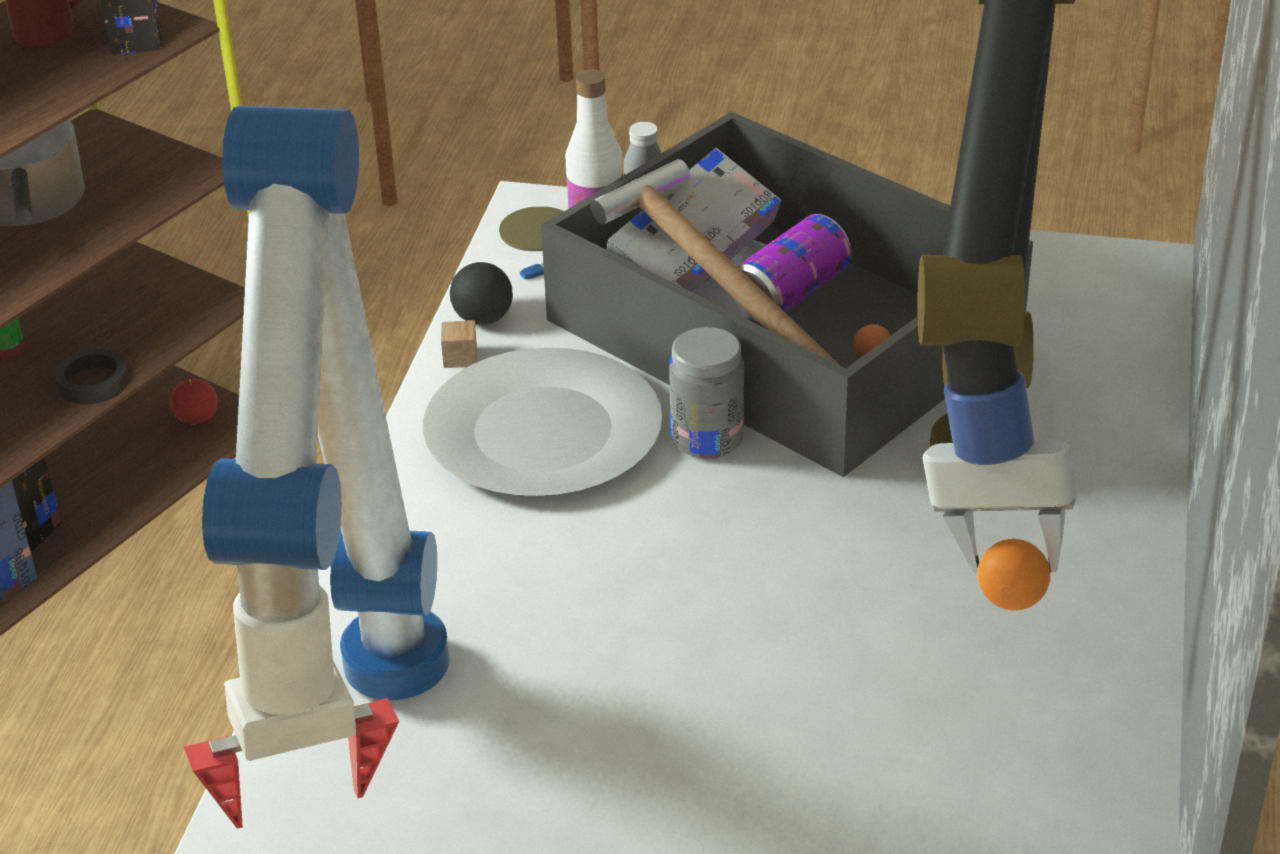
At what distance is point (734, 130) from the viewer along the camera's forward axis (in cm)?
242.9

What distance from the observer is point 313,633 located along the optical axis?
150.8 centimetres

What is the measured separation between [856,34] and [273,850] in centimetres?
300.5

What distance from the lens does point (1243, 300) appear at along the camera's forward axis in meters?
1.711

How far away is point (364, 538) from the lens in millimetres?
1787

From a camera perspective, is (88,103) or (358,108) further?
(358,108)

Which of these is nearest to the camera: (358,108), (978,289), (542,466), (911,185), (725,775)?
(978,289)

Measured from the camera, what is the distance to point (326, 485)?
1469 millimetres

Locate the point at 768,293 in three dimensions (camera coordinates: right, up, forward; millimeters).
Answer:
(128, 132, 2187)

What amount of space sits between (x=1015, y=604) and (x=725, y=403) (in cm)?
41.1

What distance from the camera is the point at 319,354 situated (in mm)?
1489

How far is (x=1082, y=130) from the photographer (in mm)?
4141

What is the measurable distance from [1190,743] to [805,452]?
53.3cm

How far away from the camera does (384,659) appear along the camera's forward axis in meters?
1.890

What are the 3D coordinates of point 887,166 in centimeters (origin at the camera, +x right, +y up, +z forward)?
(45.6, 48.0, 405.9)

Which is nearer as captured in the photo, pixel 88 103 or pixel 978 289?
pixel 978 289

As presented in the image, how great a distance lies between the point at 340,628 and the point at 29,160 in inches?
59.66
